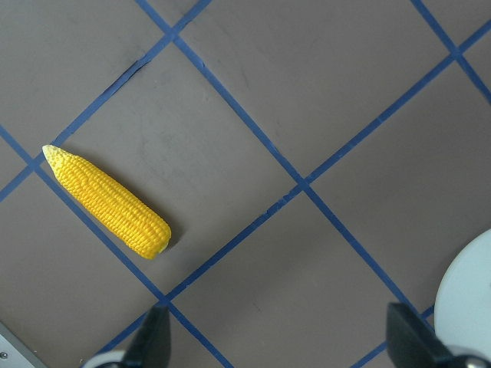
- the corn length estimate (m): 0.185
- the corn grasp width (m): 0.046
